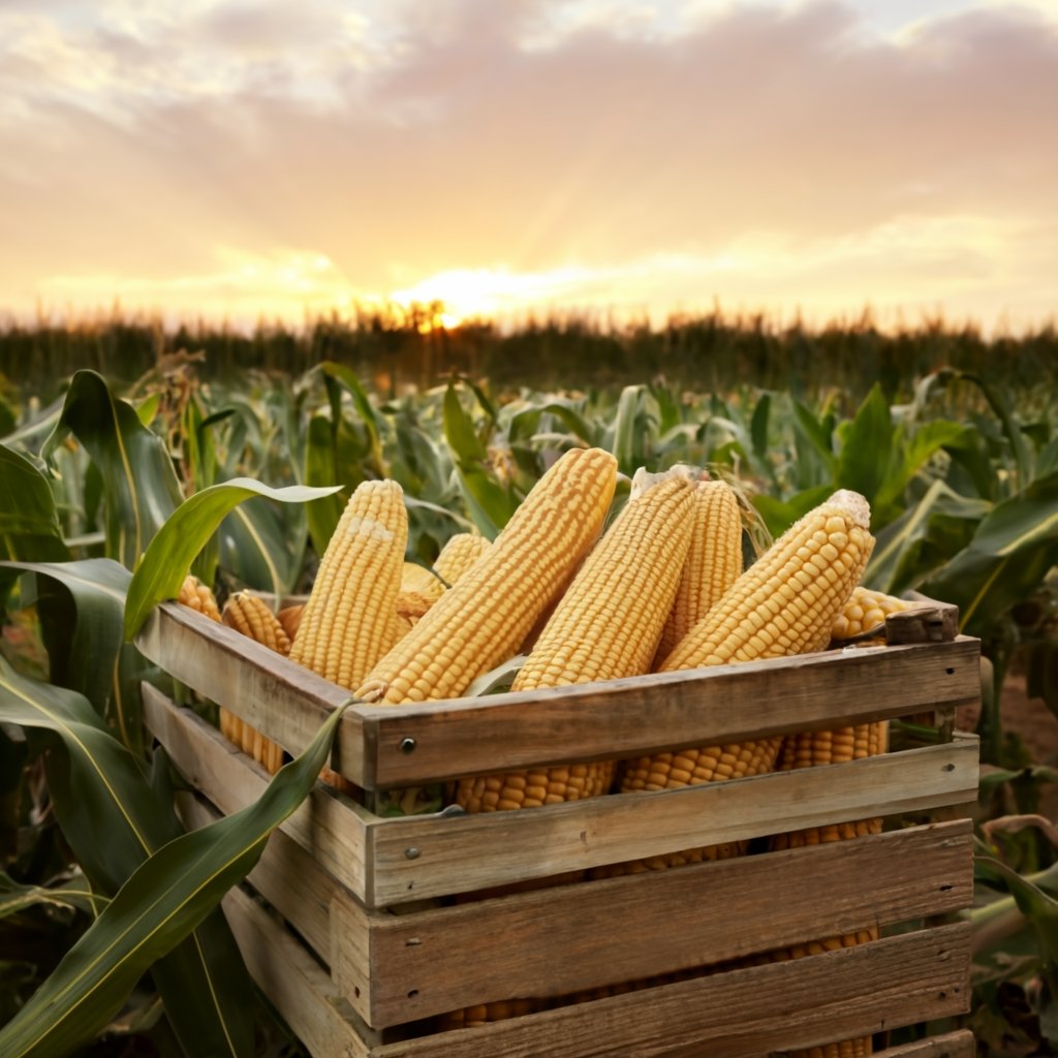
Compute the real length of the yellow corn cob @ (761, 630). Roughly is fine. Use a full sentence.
Measured along its longest side, the yellow corn cob @ (761, 630) is about 22 cm.
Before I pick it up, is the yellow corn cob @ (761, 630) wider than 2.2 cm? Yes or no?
yes
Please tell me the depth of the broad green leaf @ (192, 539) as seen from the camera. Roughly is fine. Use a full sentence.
The broad green leaf @ (192, 539) lies at roughly 102 cm from the camera.
